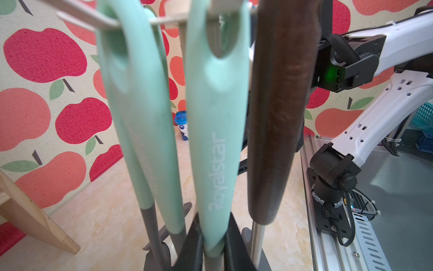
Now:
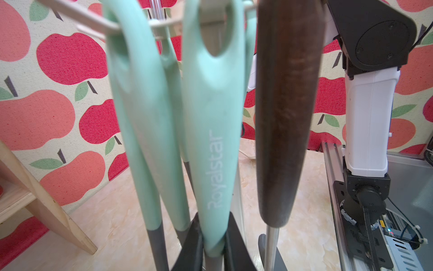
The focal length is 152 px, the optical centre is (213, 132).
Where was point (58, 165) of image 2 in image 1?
[33, 167]
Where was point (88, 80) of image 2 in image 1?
[63, 78]
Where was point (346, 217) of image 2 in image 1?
[316, 198]
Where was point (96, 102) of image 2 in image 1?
[74, 101]
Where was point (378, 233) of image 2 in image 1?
[342, 210]
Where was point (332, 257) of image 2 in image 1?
[304, 233]
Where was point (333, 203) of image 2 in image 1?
[306, 187]
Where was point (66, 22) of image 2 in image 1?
[37, 16]
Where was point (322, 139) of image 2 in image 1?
hidden
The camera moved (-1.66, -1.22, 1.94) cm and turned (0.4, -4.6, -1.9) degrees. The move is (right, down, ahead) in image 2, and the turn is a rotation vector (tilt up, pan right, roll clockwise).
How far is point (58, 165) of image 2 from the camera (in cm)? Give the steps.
Same point in image 1: (33, 167)
Lens distortion: small
With the camera's turn undone = (33, 167) rotated by (-0.4, 4.6, 1.9) degrees = (59, 160)
Shift in y = 160 − 165 = -5 px, too small to triangulate
Depth by eye ≈ 45.4 cm
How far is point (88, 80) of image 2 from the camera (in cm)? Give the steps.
Same point in image 1: (63, 78)
Lens distortion: small
With the camera's turn undone = (63, 78) rotated by (-0.4, 4.6, 1.9) degrees = (87, 79)
Shift in x = 87 − 88 = -1 px, too small to triangulate
Depth by eye ≈ 50.0 cm
